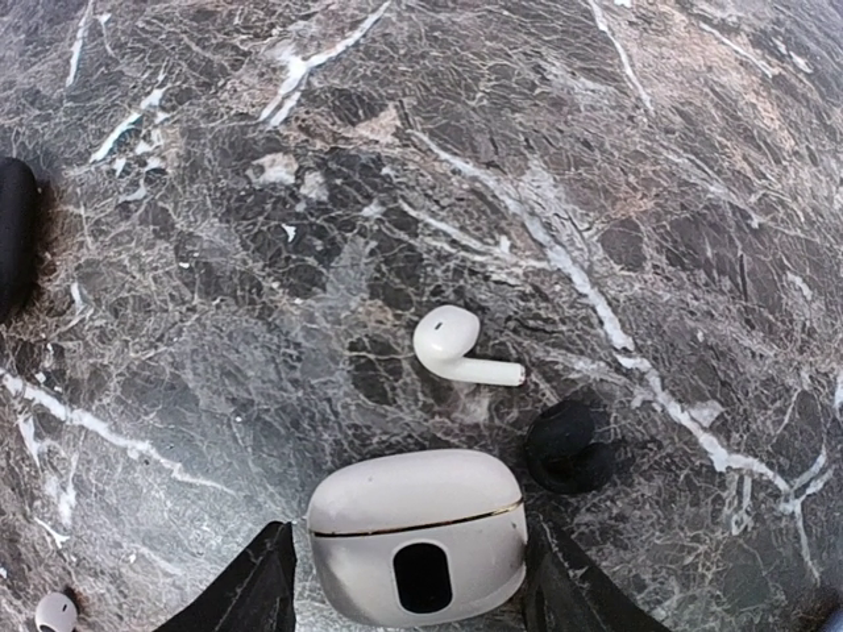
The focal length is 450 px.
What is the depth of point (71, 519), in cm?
11.4
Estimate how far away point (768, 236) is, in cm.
12.8
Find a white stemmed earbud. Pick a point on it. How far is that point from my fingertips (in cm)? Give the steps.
Where the fingertips would meet: at (410, 546), depth ≈ 9.4 cm
White stemmed earbud: at (462, 353), depth ≈ 11.3 cm
Ahead = object depth - fingertip depth = 11.3 - 9.4 = 1.9 cm
Right of the fingertips ≈ 1.3 cm
Down from the fingertips ≈ -4.3 cm
Distance = sqrt(ahead^2 + right^2 + down^2) = sqrt(1.9^2 + 1.3^2 + (-4.3)^2) = 4.9 cm
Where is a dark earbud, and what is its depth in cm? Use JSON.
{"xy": [569, 448], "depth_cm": 10.6}
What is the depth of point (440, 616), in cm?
9.1
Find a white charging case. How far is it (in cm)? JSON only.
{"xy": [419, 506], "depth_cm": 9.6}
